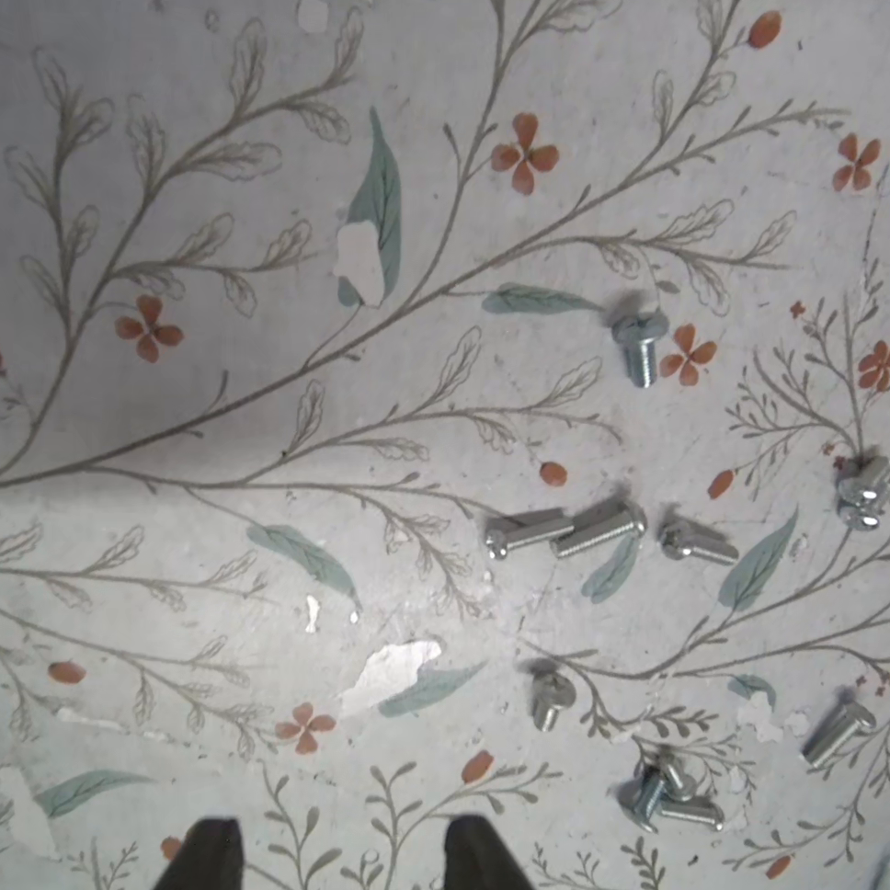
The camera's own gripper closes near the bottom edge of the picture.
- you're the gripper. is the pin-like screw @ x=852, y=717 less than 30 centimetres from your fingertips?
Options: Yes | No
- Yes
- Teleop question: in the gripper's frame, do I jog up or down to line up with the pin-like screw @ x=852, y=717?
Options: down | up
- down
